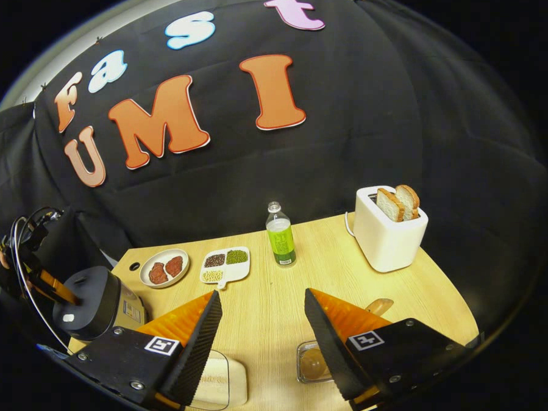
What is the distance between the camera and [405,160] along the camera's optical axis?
2.087 feet

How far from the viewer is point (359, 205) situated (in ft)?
1.680

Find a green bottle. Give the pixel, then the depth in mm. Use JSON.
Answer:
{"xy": [281, 235], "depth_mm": 473}

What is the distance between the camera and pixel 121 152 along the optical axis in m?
0.547

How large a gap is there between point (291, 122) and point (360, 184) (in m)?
0.364

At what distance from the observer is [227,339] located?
1.071ft

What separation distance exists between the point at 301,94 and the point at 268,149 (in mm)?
240

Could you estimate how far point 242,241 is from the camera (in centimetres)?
69.2

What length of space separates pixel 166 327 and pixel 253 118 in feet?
2.046

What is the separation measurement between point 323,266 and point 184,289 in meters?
0.419

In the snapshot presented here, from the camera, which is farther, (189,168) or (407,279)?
(189,168)

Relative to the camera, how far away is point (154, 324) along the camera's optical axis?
0.079m

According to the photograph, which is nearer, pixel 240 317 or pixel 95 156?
pixel 240 317

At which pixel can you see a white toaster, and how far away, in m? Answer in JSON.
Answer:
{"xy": [388, 230], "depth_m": 0.360}

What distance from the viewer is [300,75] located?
493 millimetres

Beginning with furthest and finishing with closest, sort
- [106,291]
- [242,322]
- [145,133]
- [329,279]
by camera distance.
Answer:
[145,133], [329,279], [242,322], [106,291]

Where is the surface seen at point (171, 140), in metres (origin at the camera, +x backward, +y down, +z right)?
(-0.564, -0.253, -0.344)

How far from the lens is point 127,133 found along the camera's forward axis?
51.1 cm

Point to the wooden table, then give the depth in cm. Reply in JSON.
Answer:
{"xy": [268, 325], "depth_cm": 35.6}

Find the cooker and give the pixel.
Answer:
(89, 299)

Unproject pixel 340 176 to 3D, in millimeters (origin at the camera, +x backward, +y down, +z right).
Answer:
(-676, -119, 243)
